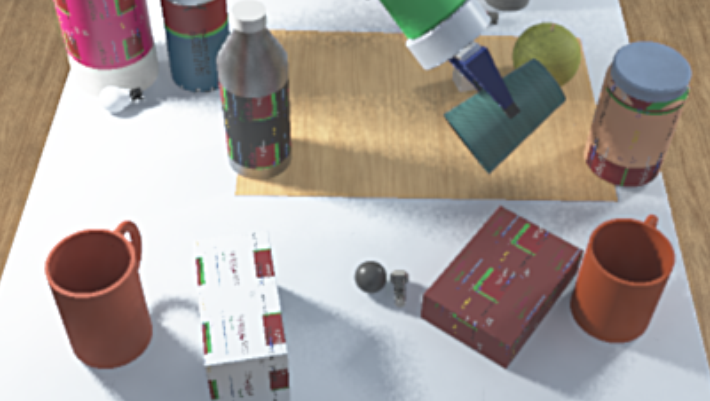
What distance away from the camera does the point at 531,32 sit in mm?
1017

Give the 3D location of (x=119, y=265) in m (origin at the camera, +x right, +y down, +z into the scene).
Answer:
(-0.192, 0.053, 0.811)

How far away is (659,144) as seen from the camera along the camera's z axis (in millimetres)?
911

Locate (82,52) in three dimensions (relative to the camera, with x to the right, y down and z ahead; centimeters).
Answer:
(-27.0, -14.7, 98.6)

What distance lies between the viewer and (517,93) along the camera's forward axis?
33.38 inches

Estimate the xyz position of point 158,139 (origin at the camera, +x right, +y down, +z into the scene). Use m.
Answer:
(-0.196, -0.061, 0.991)

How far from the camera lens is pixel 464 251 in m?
0.856

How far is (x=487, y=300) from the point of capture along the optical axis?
2.693 ft

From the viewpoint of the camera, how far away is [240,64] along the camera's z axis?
2.812ft

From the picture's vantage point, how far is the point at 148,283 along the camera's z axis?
2.863 feet

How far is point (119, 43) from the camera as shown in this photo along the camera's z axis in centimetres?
97.9

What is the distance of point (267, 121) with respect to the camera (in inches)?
35.44
